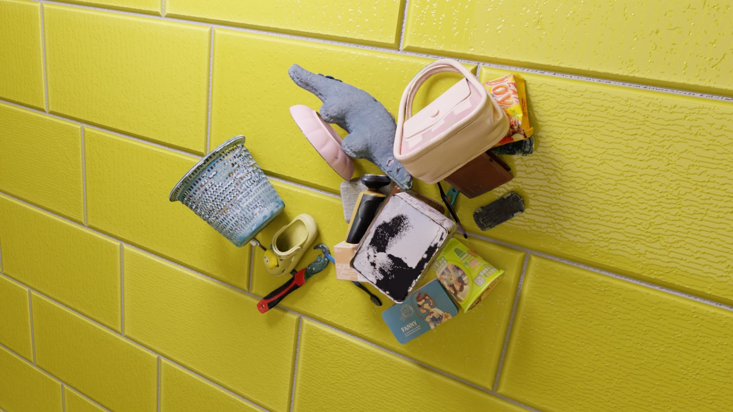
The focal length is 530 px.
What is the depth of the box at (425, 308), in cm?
113.1
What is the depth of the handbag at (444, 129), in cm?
96.1
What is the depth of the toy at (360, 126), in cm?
105.6
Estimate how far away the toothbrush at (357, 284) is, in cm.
121.9
